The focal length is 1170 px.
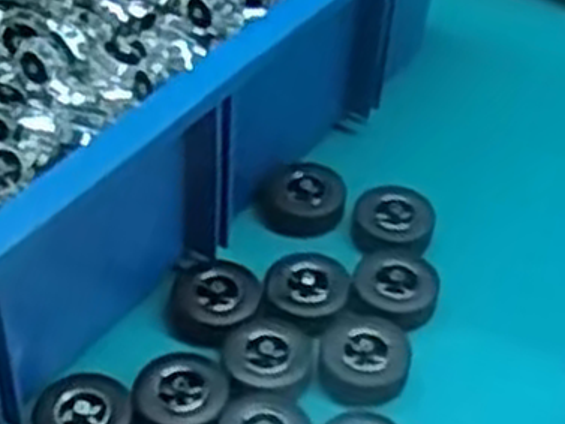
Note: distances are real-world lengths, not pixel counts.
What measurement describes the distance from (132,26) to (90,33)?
0.021m

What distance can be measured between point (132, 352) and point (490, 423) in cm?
15.7

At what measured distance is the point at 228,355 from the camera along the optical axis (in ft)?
1.589

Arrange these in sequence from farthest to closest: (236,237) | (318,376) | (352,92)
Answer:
(352,92)
(236,237)
(318,376)

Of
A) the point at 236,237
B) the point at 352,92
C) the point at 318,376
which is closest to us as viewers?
the point at 318,376

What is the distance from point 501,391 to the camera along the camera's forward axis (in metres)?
0.502

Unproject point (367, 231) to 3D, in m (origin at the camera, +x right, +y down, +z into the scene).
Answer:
(0.040, 0.009, 0.549)

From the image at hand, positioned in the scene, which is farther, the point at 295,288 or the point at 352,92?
the point at 352,92

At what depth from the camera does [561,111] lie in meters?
0.707

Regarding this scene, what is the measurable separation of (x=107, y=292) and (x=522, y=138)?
0.286m

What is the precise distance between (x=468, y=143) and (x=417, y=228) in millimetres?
123

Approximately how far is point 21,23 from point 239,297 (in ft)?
0.607

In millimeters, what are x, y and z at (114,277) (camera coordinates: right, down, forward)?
(-71, 28, 499)

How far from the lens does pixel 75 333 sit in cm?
49.7

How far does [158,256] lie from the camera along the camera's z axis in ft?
1.679

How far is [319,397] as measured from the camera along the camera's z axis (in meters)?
0.483

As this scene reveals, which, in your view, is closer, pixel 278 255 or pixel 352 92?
pixel 278 255

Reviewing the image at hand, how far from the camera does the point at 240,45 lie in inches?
18.64

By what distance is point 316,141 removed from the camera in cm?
61.2

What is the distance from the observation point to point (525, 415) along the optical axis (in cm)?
48.7

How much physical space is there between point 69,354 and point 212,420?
74mm

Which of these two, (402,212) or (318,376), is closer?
(318,376)

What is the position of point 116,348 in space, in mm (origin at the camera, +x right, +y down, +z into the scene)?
(-72, 59, 512)
